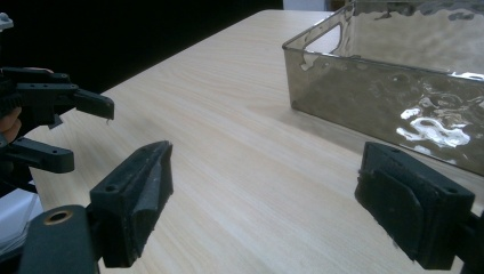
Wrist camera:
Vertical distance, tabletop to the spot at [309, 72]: 6 cm
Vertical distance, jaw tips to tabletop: 10 cm
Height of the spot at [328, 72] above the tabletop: 6 cm
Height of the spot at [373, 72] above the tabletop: 7 cm
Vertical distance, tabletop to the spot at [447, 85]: 7 cm
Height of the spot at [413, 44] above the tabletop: 3 cm
